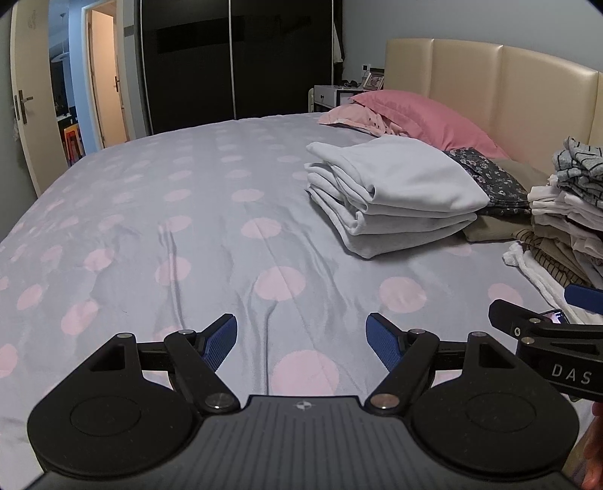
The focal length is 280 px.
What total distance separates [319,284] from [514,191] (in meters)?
0.501

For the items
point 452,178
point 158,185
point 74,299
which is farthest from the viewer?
point 158,185

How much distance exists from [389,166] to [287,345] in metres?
0.330

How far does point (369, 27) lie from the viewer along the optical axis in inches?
62.22

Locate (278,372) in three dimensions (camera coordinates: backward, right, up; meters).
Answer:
(-0.274, -0.026, -0.129)

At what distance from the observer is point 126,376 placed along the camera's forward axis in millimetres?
60

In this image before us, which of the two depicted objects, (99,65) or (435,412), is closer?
(435,412)

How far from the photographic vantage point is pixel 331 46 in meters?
1.983

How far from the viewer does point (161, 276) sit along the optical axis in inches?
15.29

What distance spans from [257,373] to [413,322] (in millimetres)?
202

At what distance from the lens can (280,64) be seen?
198.2 centimetres

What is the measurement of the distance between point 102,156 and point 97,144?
241.4 centimetres

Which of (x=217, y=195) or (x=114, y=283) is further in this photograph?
(x=217, y=195)

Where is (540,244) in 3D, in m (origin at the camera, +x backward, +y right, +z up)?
(-0.371, 0.431, 0.011)

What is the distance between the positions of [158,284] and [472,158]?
2.379 ft

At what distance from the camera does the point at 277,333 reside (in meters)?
0.317

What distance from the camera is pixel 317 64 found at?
206.0cm

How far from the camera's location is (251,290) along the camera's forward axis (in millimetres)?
373

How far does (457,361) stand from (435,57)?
5.097ft

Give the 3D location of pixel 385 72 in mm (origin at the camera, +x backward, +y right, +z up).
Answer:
(-1494, 539, 1159)

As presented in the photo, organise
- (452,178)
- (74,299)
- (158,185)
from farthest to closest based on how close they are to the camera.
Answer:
(158,185) > (452,178) > (74,299)

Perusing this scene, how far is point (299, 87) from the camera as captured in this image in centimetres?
215.1

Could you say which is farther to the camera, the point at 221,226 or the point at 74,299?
the point at 221,226
